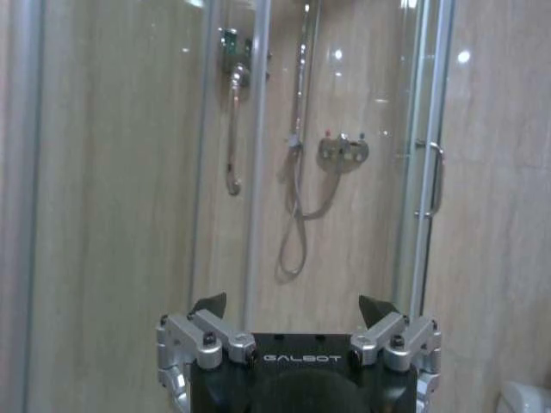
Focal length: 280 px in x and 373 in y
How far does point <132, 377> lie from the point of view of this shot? Roughly 54.1cm from the viewpoint.
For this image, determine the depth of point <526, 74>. Roughly 110.5cm from the viewpoint.
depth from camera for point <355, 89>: 124.2cm or so.
